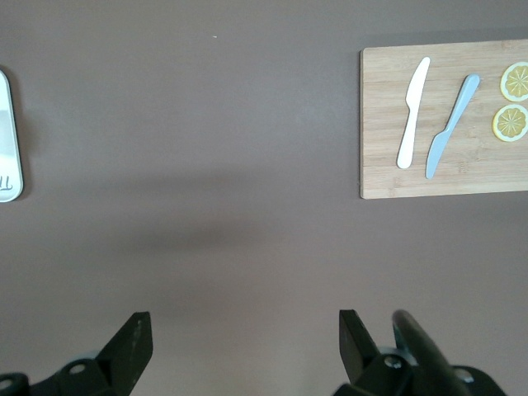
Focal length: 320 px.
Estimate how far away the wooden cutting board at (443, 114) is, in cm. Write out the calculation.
Real span ≈ 23.6 cm
Opposite edges: (440, 45), (448, 194)
Span in the image = √((448 - 440)² + (194 - 45)²) = 149 px
Depth = focal length × real span / span in the image = 320 × 23.6 / 149 = 50.7 cm
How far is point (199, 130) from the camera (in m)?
0.520
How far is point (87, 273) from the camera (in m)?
0.565
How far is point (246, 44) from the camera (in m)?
0.495
